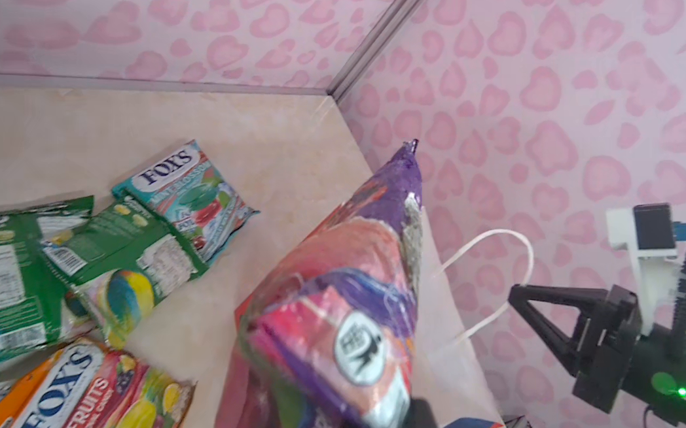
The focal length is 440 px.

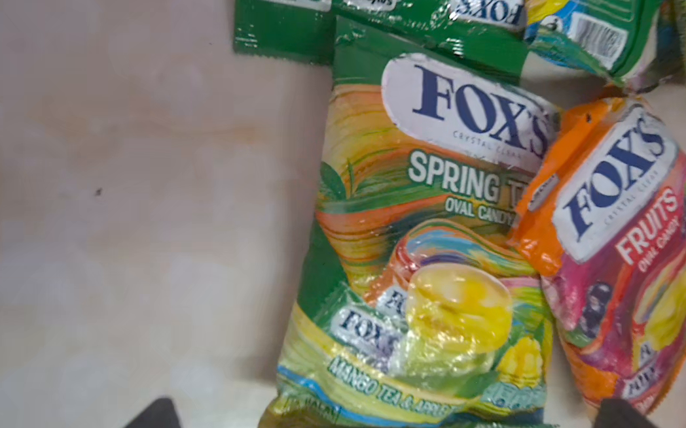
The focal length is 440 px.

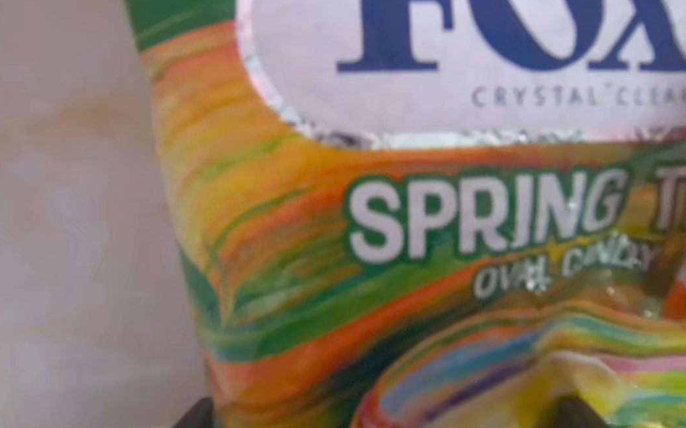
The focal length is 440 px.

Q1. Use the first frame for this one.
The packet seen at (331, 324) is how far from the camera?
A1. The camera is 8.6 cm from the packet seen at (331, 324).

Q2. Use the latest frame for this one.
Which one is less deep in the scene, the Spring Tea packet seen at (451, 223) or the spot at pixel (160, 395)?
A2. Should be the Spring Tea packet seen at (451, 223).

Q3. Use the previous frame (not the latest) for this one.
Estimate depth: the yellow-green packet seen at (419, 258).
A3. Approximately 16.1 cm.

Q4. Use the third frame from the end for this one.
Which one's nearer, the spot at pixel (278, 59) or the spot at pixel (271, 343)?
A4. Going with the spot at pixel (271, 343).

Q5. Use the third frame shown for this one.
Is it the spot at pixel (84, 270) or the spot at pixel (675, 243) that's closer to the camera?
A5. The spot at pixel (675, 243) is in front.

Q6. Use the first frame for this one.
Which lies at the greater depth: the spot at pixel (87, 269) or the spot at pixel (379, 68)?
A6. That would be the spot at pixel (379, 68).

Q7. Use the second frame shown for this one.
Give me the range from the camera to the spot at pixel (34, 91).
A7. 14.7 cm, roughly.

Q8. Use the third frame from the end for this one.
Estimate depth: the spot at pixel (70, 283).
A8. 46.0 cm from the camera.

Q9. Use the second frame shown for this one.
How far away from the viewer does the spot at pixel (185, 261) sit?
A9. I'd estimate 16.6 cm.

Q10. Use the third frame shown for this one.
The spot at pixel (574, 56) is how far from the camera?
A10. It's 6.0 cm away.

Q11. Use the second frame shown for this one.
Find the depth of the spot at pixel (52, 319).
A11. Somewhere near 15.4 cm.

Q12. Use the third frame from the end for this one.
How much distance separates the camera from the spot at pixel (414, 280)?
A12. 10.4 cm or so.

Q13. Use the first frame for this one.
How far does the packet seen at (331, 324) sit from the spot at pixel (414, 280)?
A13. Best guess: 2.7 cm.

